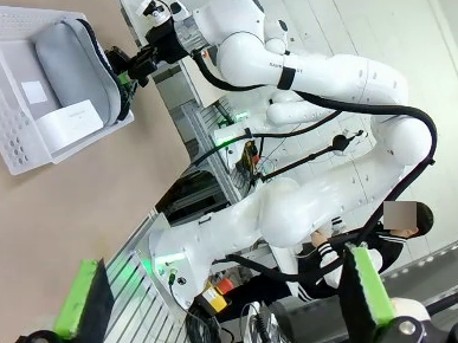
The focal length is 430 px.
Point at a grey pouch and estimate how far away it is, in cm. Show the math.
Location: (76, 66)
Edges: (53, 25), (107, 124)
Apparent span = √((107 − 53)² + (124 − 25)²) = 113 px
True span ≈ 18.3 cm
Distance = focal length × true span ÷ apparent span = 430 × 18.3 ÷ 113 = 69.6 cm
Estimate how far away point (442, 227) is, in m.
3.263
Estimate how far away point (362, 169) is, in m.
0.871
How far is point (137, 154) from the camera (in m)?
0.878
